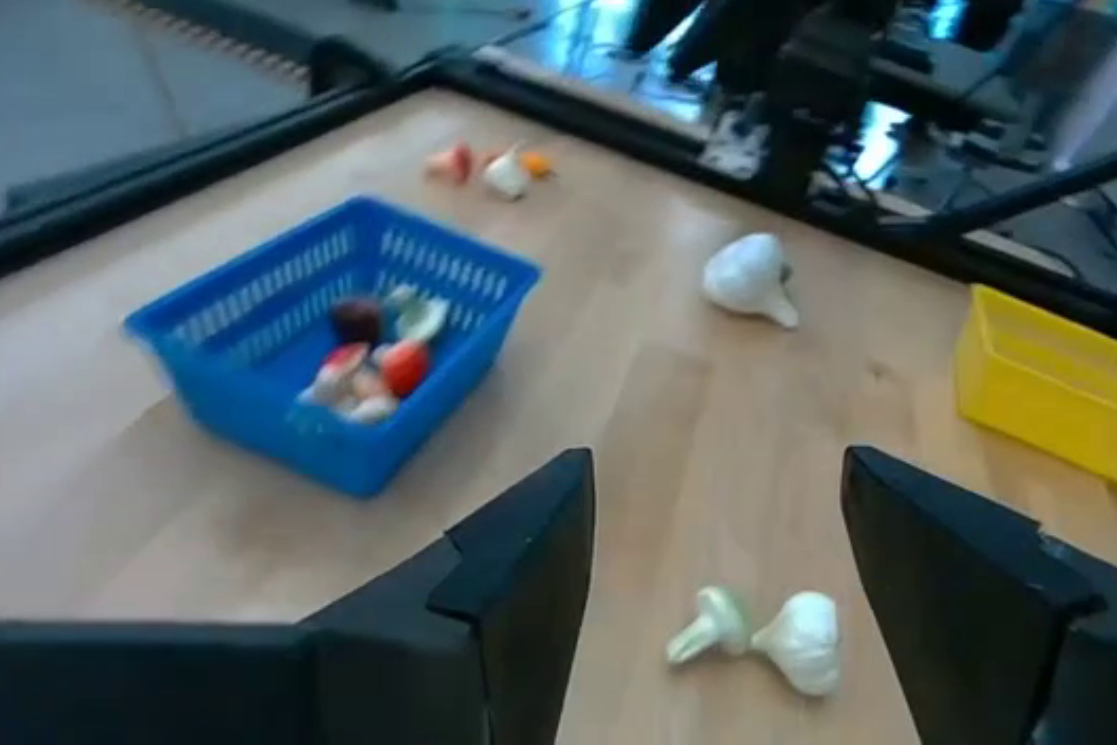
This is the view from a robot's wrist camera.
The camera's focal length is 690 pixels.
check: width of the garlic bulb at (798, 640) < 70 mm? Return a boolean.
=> true
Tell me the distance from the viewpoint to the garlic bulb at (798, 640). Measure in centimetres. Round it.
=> Maybe 27 cm.
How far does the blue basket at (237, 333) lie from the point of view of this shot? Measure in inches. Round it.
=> Estimated at 12 in.
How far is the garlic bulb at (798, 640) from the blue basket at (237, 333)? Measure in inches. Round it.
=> ~11 in
